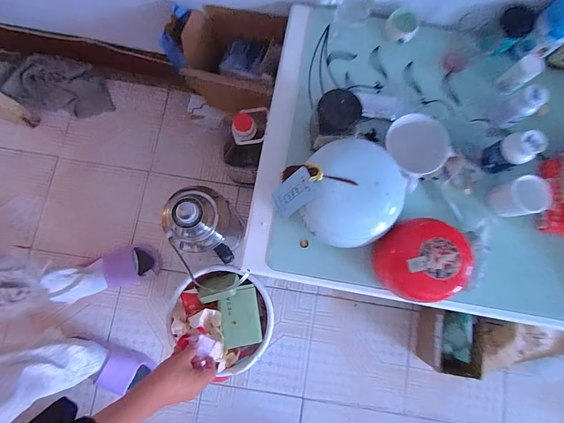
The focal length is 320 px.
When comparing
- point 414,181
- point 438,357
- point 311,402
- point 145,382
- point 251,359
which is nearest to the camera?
point 145,382

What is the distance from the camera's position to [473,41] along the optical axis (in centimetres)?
60.7

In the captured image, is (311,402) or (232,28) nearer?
(232,28)

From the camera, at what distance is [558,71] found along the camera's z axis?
626mm

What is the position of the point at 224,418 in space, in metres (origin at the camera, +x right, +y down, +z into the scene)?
(-0.166, 0.595, 0.912)

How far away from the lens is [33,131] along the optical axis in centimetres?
101.6

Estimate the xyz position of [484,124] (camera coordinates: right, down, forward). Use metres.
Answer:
(0.392, -0.169, 0.614)

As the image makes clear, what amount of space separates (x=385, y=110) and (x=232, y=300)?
0.510m

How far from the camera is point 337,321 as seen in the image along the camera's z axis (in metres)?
0.951

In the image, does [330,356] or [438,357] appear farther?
[330,356]

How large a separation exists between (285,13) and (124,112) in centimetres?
65.0

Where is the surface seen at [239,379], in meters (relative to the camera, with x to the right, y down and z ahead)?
(-0.122, 0.488, 0.922)

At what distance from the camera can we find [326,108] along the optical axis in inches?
20.26

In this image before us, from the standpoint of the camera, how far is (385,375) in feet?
3.045

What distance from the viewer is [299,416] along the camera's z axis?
0.910 metres

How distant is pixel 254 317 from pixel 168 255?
0.387 m

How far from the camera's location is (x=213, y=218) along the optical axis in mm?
688

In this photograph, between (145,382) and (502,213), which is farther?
(502,213)

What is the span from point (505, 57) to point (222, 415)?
1106 millimetres

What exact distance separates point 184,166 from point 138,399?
749 mm

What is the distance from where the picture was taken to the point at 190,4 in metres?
0.731

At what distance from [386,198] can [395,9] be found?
15.78 inches

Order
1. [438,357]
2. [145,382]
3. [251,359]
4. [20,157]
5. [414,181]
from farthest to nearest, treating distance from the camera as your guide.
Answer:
[20,157]
[438,357]
[251,359]
[414,181]
[145,382]
